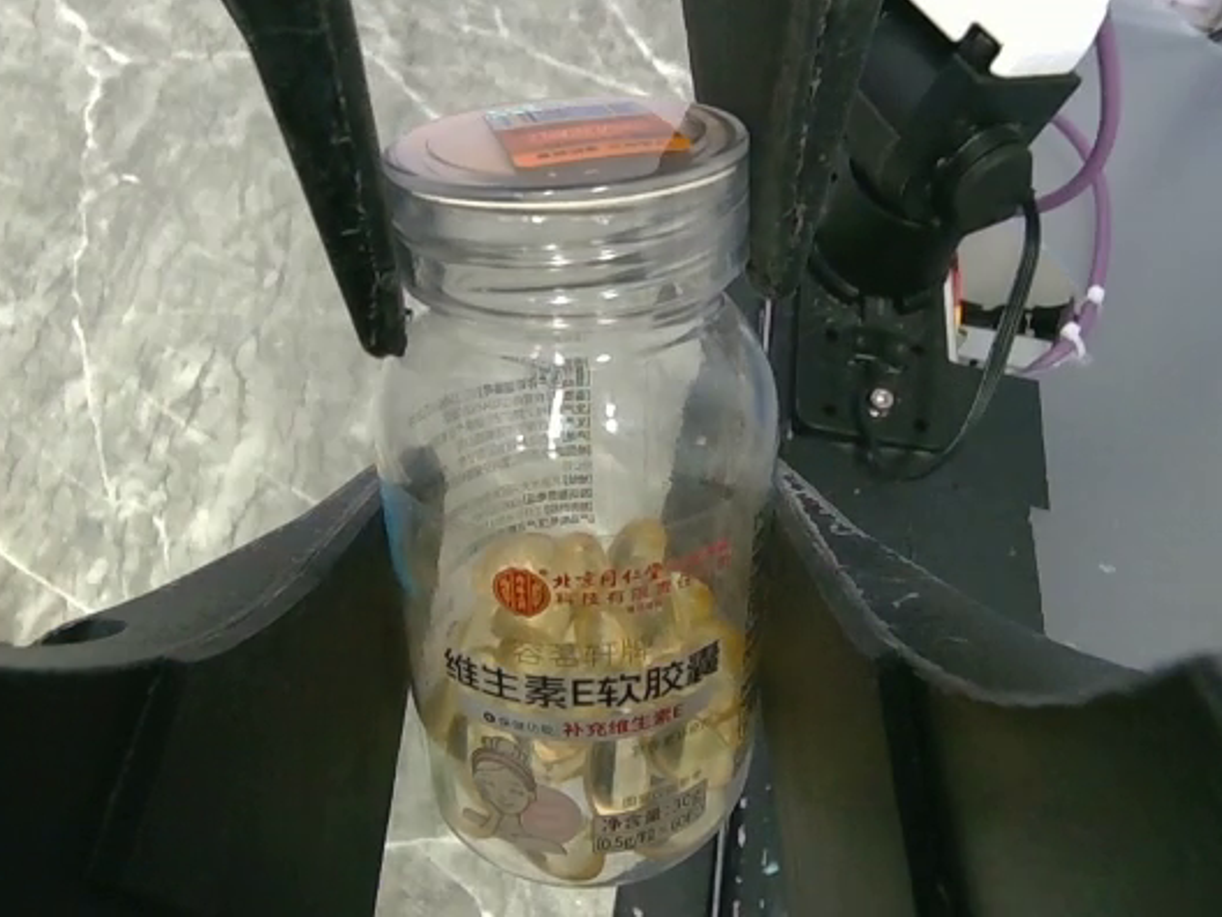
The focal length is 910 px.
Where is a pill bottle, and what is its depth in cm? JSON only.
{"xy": [575, 413], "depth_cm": 9.7}
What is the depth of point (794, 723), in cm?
10.5
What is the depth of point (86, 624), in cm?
7.9
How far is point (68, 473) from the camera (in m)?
0.348
